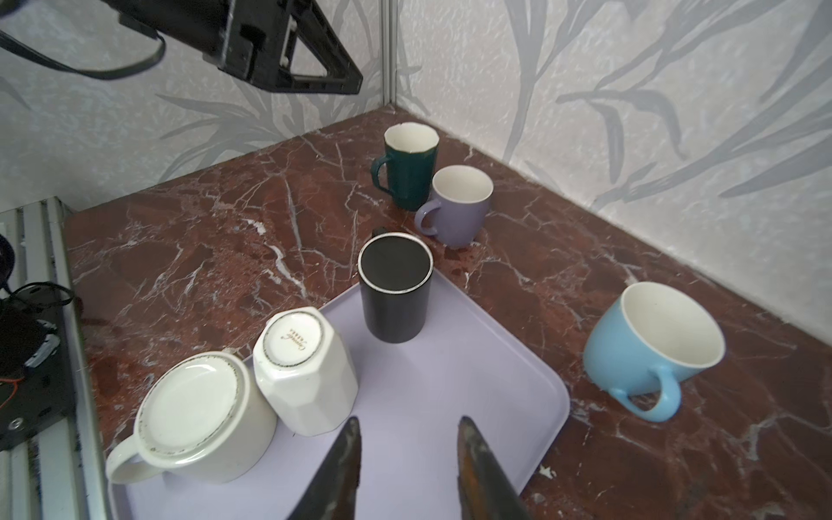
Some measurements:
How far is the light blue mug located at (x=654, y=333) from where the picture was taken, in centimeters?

about 31.0 centimeters

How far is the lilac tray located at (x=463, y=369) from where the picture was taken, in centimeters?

about 33.7 centimeters

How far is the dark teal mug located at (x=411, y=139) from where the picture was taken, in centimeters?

about 48.2 centimeters

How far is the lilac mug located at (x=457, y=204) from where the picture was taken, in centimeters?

about 39.9 centimeters

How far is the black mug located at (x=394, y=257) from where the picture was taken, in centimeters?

about 31.4 centimeters

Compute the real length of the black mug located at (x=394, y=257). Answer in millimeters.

about 120 millimeters

